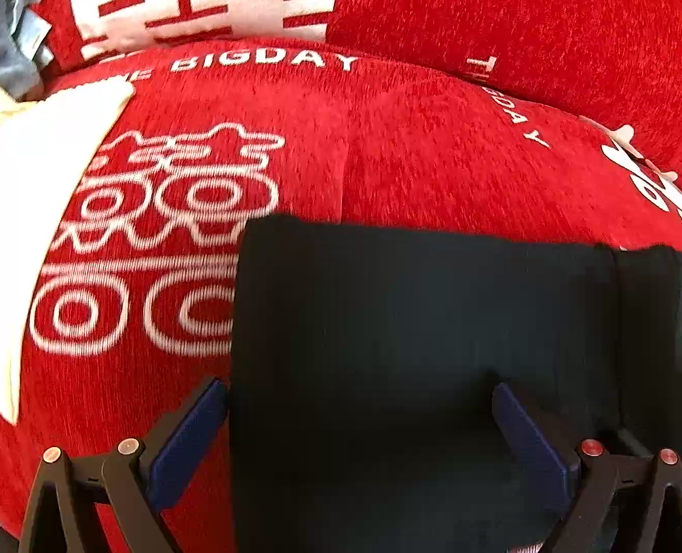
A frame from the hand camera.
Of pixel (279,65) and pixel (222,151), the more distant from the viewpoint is pixel (279,65).
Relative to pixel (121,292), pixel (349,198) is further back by 7.5 centimetres.
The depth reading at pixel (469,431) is 9.9 centimetres.
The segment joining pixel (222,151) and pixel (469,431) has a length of 21.8 centimetres.
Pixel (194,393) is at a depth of 9.4 centimetres.
